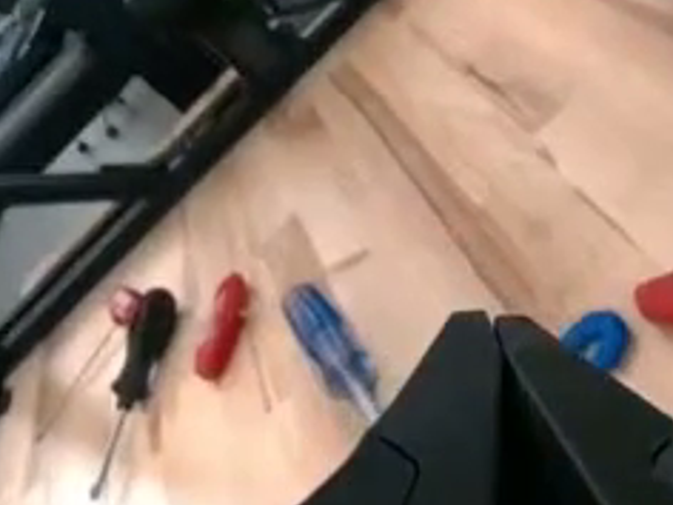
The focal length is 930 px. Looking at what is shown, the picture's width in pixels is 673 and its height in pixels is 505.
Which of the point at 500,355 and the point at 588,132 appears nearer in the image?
the point at 500,355

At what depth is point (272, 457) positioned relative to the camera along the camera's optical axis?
439 mm

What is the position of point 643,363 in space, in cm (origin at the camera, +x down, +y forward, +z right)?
(3.6, 30.0, 10.1)

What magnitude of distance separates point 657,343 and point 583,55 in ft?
0.65

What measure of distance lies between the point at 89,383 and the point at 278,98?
0.870 feet

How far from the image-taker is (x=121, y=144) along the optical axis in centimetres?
104.4

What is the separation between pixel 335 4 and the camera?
0.75 metres

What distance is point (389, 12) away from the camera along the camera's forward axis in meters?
0.69

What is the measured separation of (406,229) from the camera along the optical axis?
0.48 meters

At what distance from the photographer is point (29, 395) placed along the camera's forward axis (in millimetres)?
744

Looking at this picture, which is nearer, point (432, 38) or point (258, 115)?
point (432, 38)

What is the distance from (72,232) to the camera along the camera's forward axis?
2.788 ft

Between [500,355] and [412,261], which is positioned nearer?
[500,355]

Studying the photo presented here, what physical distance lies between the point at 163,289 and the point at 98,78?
1.703 feet

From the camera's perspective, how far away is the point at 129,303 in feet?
2.20

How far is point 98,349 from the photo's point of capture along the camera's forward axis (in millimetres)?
697

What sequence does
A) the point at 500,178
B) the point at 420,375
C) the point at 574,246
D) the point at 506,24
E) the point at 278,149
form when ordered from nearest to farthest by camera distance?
the point at 420,375, the point at 574,246, the point at 500,178, the point at 506,24, the point at 278,149

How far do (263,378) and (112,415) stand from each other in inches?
6.12

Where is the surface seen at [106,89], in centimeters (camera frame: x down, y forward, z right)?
(-18.8, 108.0, -26.2)

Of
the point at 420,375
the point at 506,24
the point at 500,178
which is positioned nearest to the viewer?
the point at 420,375

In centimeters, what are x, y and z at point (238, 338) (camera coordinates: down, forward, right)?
(4.8, 54.3, -5.6)

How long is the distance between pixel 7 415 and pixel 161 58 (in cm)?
46.5

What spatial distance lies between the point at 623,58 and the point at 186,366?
1.022ft
